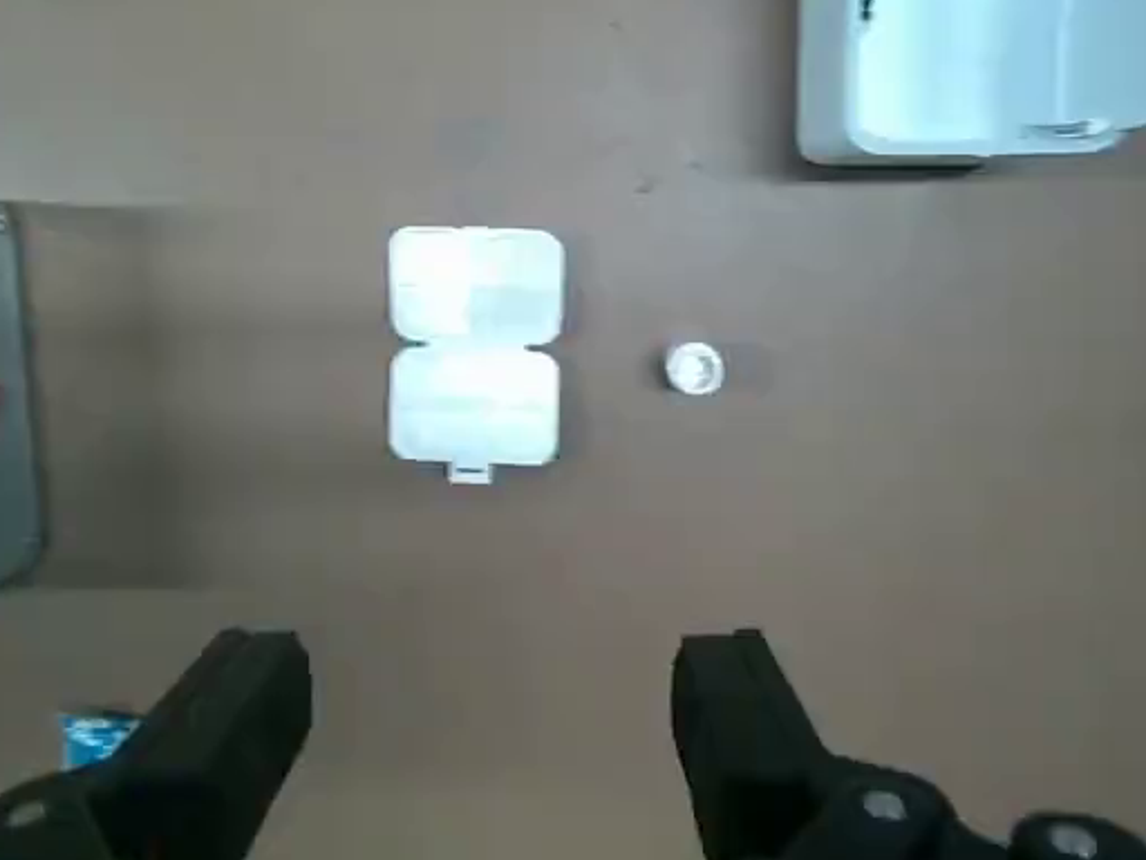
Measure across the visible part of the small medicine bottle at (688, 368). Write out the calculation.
True span ≈ 4.4 cm
Edge pixels: (661, 368), (726, 368)
Span in the image = 726 - 661 = 65 px
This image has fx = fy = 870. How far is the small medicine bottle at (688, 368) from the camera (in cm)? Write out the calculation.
Distance from the camera = focal length · true span / span in the image = 870 · 4.4 / 65 = 58.9 cm
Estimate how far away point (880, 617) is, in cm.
60.9
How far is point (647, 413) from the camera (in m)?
0.591
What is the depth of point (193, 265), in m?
0.584
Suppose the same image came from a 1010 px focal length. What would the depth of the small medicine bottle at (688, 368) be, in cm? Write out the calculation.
Distance from the camera = focal length · true span / span in the image = 1010 · 4.4 / 65 = 68.4 cm
